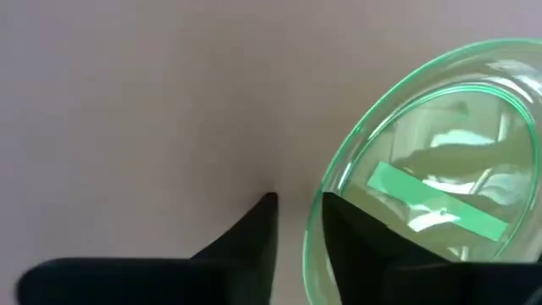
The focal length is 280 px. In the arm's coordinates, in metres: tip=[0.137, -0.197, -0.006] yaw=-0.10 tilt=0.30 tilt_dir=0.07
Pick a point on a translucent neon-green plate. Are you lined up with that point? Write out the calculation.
Translucent neon-green plate: at (437, 153)
Where the gripper would land: (294, 197)
Gap right in the image: about 0.067 m
Gap up in the image: about 0.014 m
Image right, in the arm's axes = (cos(yaw), sin(yaw)) = (cos(-0.10), sin(-0.10)) = (0.995, -0.100)
Image up, in the arm's axes = (-sin(yaw), cos(yaw)) = (0.100, 0.995)
Move = gap right * image right + gap up * image up = 0.067 * (0.995, -0.100) + 0.014 * (0.100, 0.995) = (0.068, 0.007) m
New position = tip + move = (0.137, -0.197) + (0.068, 0.007) = (0.205, -0.190) m
Length of the move = sqrt(0.068^2 + 0.007^2) = 0.068 m
Lined up (within 0.02 m)? 0.068 >= 0.02, so no
